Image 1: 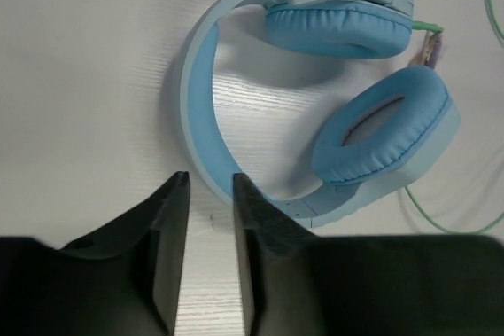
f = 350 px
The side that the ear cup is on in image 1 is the right.
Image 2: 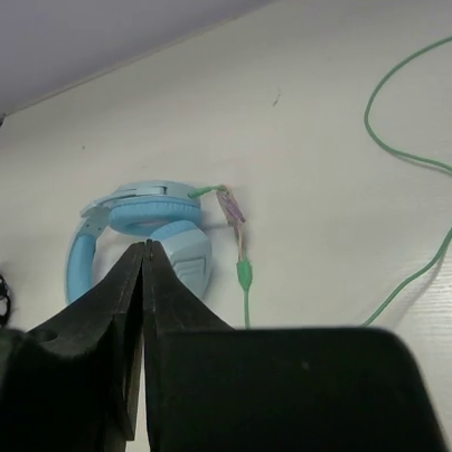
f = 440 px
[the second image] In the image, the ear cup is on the left.
